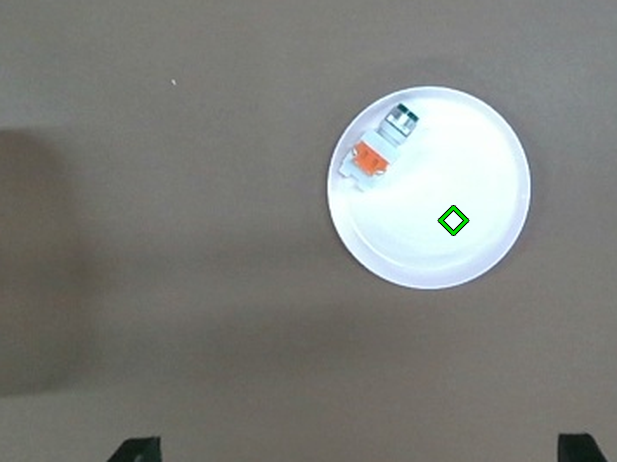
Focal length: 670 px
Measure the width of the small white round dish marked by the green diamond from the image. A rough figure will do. Maybe 19cm.
